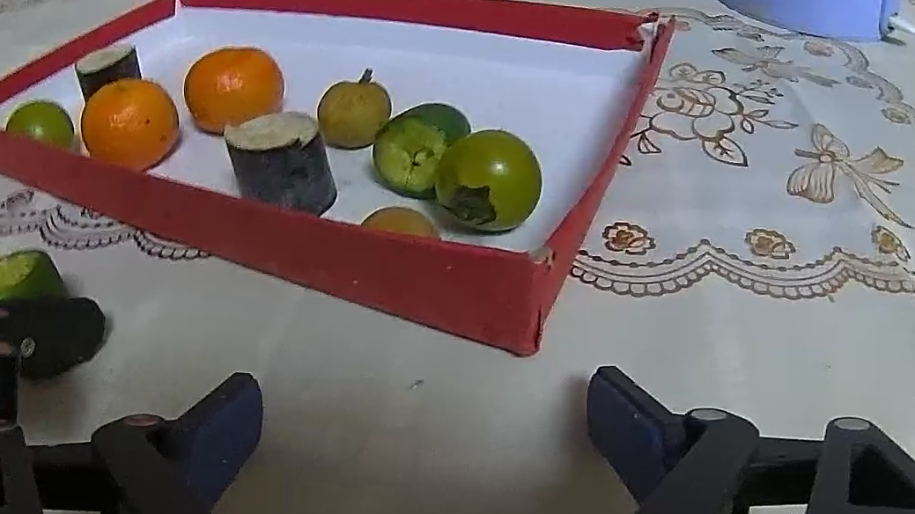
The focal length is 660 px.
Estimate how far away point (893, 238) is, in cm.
20.6
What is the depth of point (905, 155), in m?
0.25
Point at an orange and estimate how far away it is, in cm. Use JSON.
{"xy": [233, 84], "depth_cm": 27.4}
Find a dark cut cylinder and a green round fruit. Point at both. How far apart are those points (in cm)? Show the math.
Dark cut cylinder: at (277, 151), depth: about 21.5 cm
Green round fruit: at (487, 179), depth: about 20.2 cm
Difference in the image plane: about 6.8 cm
Depth difference = 21.5 - 20.2 = 1.3 cm
Total distance = sqrt(difference in the image plane^2 + depth difference^2) = sqrt(6.8^2 + 1.3^2) = 6.9 cm
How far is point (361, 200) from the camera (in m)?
0.24
